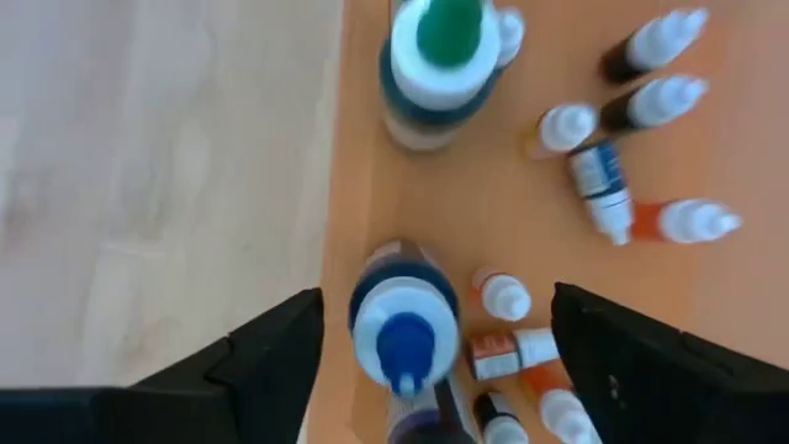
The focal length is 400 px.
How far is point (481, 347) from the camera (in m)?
0.182
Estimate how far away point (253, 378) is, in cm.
6.6
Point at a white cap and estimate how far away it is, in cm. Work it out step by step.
Pixel: (568, 125)
Edges: (568, 104), (568, 151)
Apparent size = 151 - 104 = 47 px
Actual size ≈ 1.8 cm
Distance = focal length × actual size / apparent size = 400 × 1.8 / 47 = 15.3 cm
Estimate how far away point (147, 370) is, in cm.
19.0
